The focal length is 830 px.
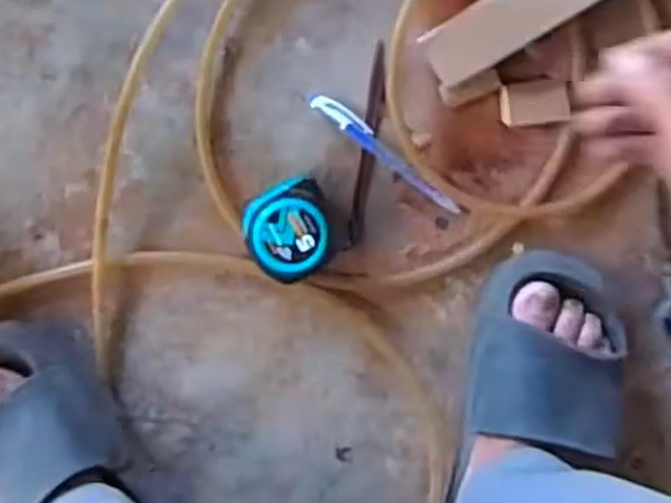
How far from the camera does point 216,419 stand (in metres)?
0.639

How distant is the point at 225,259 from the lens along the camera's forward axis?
1.971 ft

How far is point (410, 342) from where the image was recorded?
0.622 metres

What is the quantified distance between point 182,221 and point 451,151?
0.199 metres

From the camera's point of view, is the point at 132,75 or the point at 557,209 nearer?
the point at 132,75

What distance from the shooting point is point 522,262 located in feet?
1.893

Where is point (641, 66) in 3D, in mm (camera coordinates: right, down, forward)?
(153, -94, 419)

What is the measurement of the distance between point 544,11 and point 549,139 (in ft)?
0.305

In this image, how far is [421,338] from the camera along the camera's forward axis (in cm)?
62.8

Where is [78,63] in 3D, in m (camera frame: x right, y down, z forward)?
(-0.180, -0.131, 0.561)

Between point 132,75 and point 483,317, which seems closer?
point 132,75

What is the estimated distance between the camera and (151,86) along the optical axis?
571 mm

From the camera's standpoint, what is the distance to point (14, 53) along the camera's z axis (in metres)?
0.553

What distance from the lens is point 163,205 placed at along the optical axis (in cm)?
59.5

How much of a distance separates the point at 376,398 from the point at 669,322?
0.708 feet

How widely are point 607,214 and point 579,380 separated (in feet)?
0.383

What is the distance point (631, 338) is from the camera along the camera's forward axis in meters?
0.626

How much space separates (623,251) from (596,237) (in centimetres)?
2.1

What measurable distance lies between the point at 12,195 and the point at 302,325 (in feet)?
0.750

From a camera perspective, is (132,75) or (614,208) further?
(614,208)

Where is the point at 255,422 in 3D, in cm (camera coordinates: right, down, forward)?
(-6.0, 12.4, 63.6)
